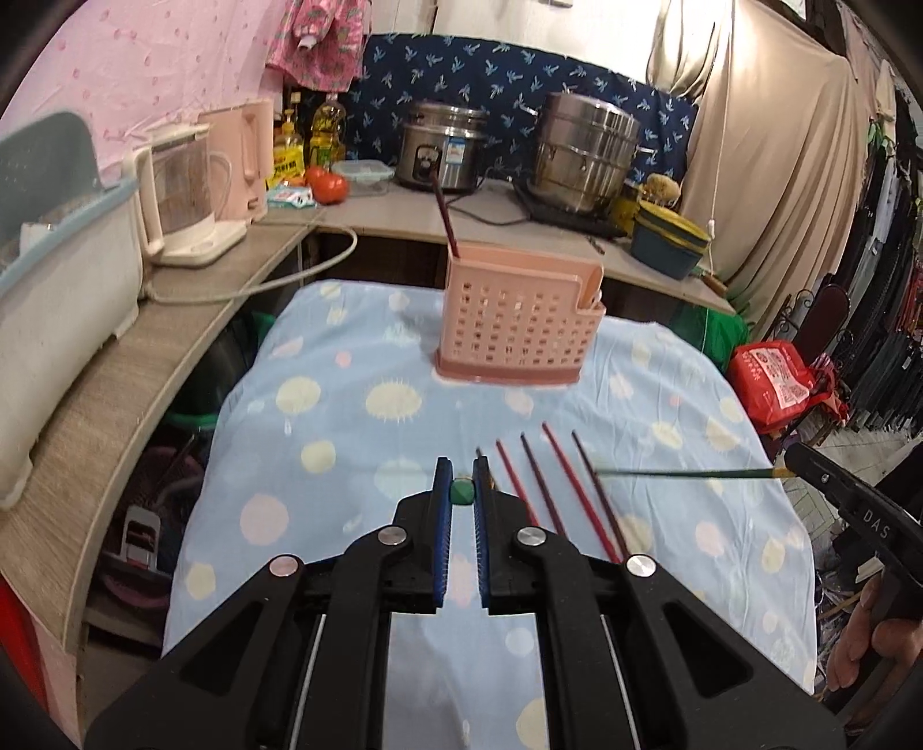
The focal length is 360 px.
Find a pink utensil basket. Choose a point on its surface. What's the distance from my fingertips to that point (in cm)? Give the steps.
Where the fingertips would meet: pixel (461, 466), depth ≈ 13.1 cm
Pink utensil basket: pixel (520, 313), depth ≈ 37.3 cm
Ahead = object depth - fingertip depth = 37.3 - 13.1 = 24.2 cm
Right of the fingertips ≈ 6.3 cm
Down from the fingertips ≈ -10.0 cm
Distance = √(ahead² + right² + down²) = √(24.2² + 6.3² + (-10.0)²) = 26.9 cm
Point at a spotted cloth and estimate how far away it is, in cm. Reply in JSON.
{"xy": [341, 420], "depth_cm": 34.9}
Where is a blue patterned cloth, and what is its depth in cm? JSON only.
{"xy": [498, 79], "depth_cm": 85.5}
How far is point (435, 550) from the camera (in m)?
0.073
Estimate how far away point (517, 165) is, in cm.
112.2
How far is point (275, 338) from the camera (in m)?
0.423
